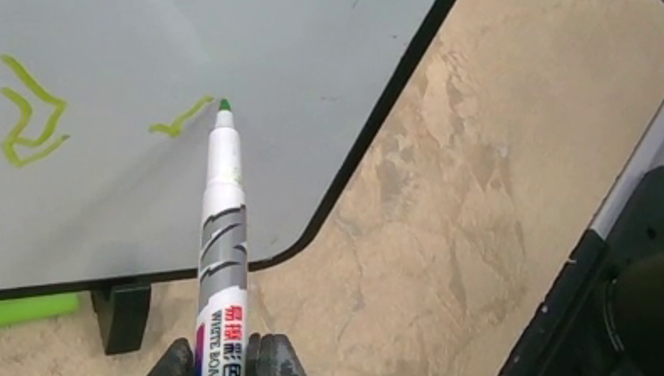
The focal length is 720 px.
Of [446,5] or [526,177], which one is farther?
[526,177]

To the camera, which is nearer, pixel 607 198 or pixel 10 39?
pixel 10 39

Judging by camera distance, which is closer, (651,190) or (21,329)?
(21,329)

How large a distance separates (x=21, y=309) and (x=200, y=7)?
0.137 m

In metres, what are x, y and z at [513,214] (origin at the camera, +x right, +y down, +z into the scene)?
(0.090, 0.013, 0.370)

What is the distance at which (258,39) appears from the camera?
177mm

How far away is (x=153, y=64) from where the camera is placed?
169mm

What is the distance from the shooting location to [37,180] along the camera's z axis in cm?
18.6

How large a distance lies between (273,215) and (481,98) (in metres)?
0.187

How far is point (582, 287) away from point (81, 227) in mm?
255

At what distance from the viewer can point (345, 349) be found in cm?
29.8

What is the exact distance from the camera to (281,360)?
0.120 m

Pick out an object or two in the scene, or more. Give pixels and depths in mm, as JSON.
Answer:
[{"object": "green marker cap", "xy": [15, 311], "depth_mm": 238}, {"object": "white whiteboard marker", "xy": [222, 261], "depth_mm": 145}]

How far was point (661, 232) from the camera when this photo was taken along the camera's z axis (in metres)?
0.400

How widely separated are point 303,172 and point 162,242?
0.052 m

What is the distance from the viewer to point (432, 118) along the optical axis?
0.369 m

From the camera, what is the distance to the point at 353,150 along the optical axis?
0.754ft

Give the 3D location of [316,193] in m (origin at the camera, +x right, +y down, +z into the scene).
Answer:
(-0.006, 0.002, 0.244)
